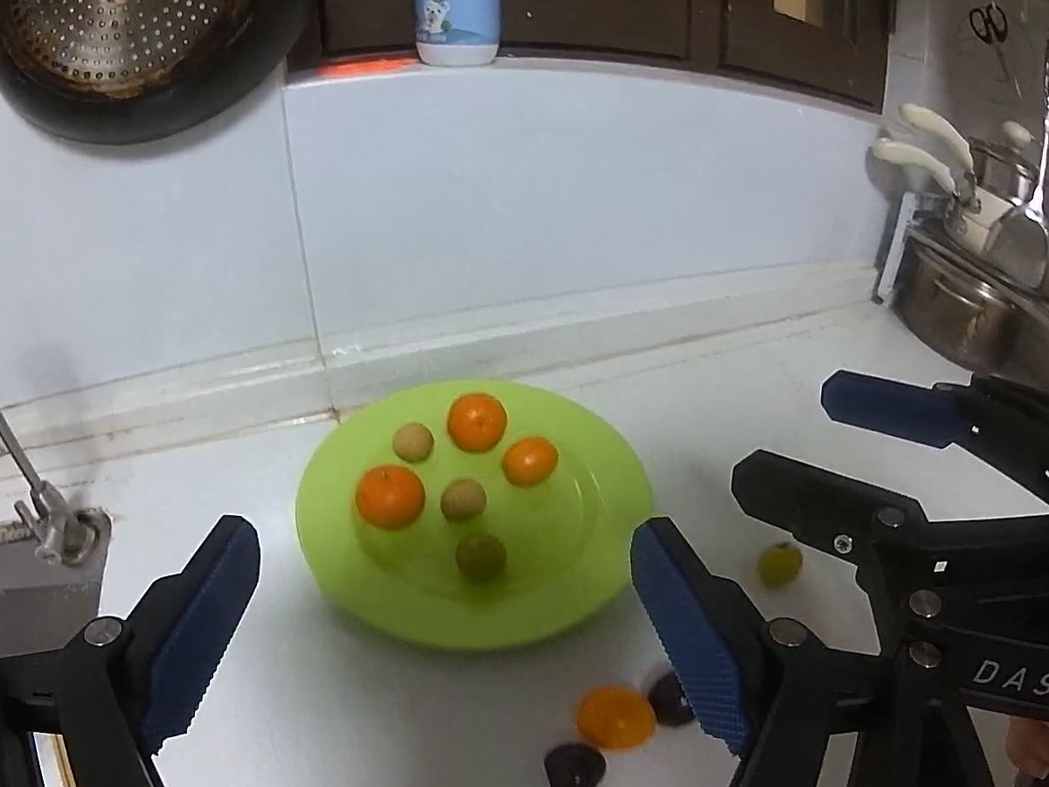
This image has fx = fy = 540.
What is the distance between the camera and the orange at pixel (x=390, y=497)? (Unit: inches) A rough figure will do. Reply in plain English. From the lens, the orange at pixel (x=390, y=497) is about 12 inches away.
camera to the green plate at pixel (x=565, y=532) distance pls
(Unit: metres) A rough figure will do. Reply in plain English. The camera sees the green plate at pixel (x=565, y=532) at a depth of 0.31 metres.
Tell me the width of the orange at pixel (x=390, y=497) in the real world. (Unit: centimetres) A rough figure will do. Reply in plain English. The orange at pixel (x=390, y=497) measures 4 centimetres across.
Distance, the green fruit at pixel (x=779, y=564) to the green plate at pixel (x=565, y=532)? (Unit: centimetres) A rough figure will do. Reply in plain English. The distance from the green fruit at pixel (x=779, y=564) to the green plate at pixel (x=565, y=532) is 14 centimetres.
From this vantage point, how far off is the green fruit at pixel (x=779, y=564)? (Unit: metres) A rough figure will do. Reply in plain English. The z-distance from the camera to the green fruit at pixel (x=779, y=564) is 0.26 metres.
